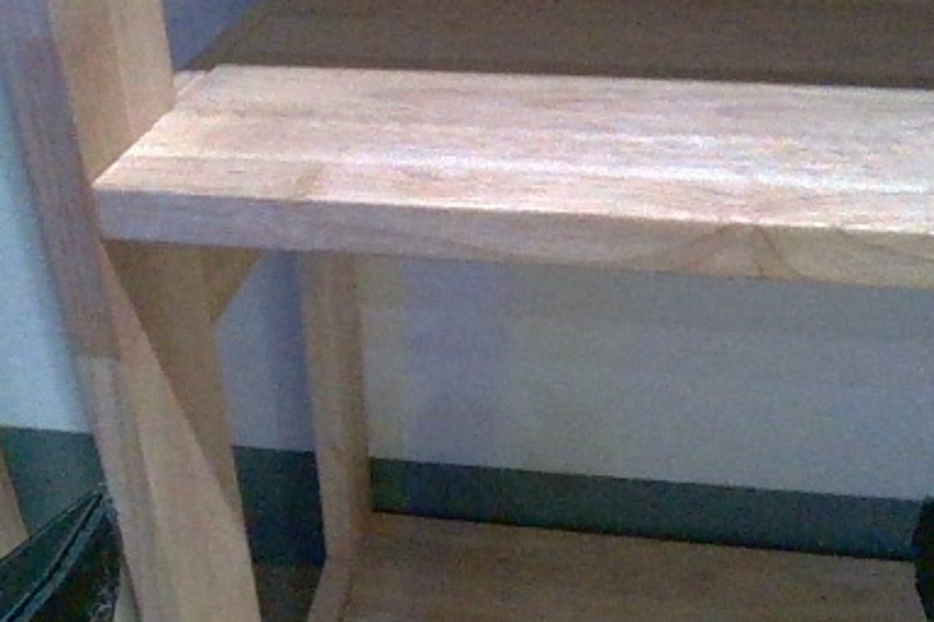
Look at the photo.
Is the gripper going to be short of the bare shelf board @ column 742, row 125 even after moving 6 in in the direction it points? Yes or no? yes
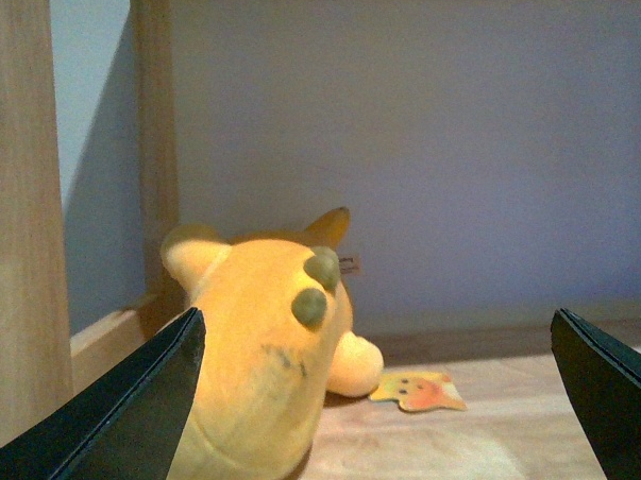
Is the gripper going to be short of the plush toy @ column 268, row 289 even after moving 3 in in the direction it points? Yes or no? yes
